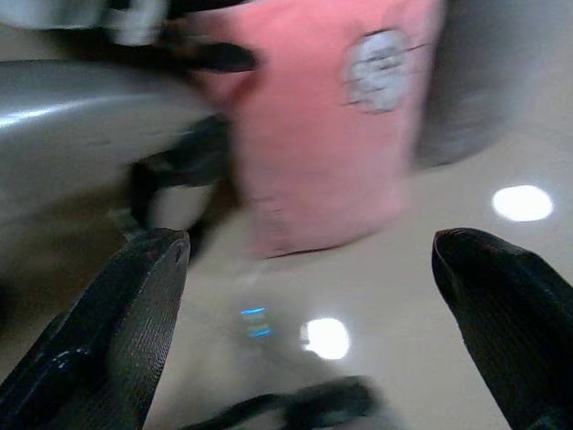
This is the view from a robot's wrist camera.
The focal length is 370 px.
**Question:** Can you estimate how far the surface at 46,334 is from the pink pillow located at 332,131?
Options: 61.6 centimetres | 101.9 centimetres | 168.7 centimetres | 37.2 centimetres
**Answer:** 37.2 centimetres

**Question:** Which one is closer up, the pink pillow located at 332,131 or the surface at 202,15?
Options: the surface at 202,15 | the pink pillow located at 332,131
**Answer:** the surface at 202,15

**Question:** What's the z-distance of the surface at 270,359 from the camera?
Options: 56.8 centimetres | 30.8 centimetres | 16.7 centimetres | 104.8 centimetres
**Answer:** 56.8 centimetres

